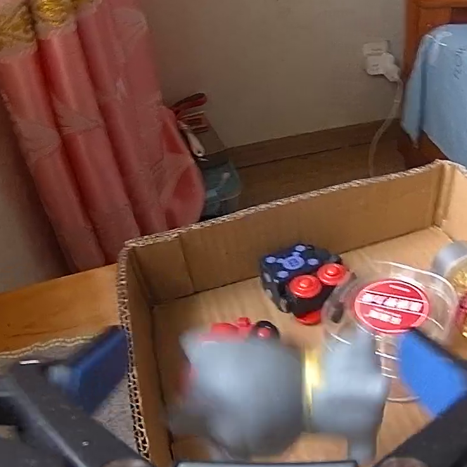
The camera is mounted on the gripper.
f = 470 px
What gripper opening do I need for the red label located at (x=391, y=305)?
4 cm wide.
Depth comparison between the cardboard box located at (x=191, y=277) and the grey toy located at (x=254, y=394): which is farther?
It would be the cardboard box.
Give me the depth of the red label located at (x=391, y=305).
It's 26 cm away.
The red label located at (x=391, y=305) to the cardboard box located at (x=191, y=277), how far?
approx 14 cm
